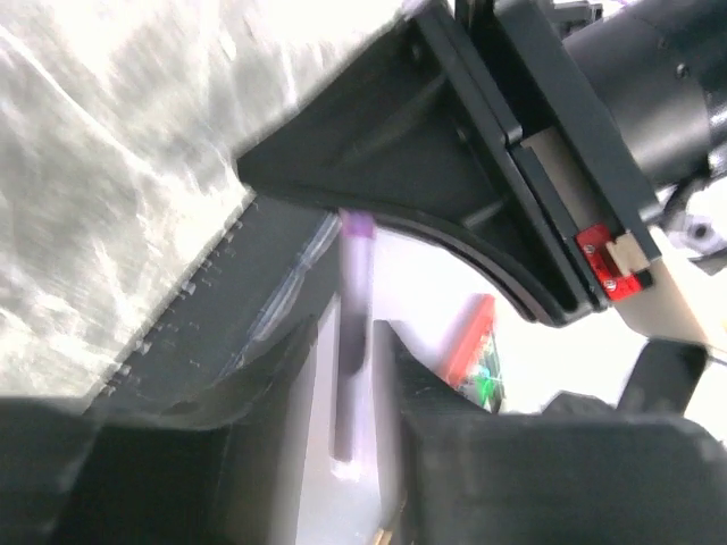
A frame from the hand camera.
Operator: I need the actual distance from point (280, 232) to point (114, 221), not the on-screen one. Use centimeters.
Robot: Approximately 11.0 cm.
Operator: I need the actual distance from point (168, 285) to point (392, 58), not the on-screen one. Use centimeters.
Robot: Approximately 16.2 cm.
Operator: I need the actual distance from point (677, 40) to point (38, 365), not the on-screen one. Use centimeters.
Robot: Approximately 24.8 cm.
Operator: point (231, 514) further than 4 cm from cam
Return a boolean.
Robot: True
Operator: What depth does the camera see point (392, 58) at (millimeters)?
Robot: Approximately 138 mm.
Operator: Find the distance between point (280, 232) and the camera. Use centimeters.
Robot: Approximately 29.6 cm.
